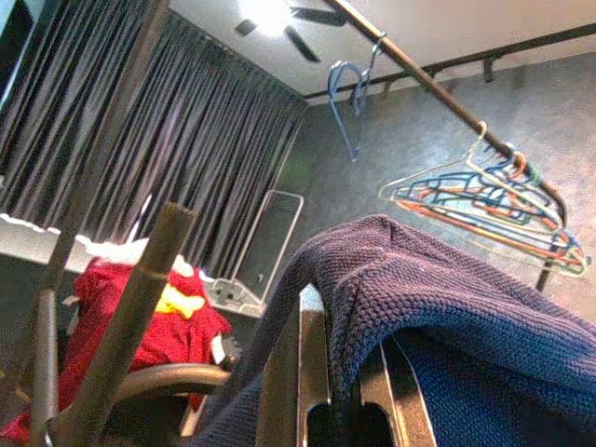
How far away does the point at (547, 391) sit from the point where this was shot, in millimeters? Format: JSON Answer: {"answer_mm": 89}
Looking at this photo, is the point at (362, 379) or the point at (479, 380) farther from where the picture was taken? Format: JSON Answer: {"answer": "point at (479, 380)"}
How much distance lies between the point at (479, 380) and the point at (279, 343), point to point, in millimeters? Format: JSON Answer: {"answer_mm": 50}
